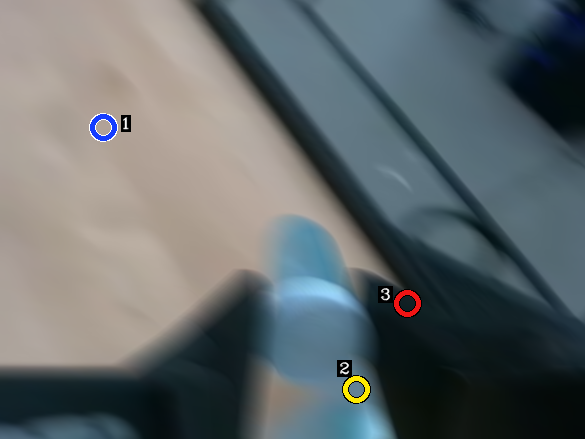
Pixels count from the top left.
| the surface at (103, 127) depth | 328 mm |
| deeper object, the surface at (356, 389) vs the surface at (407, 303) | the surface at (356, 389) |
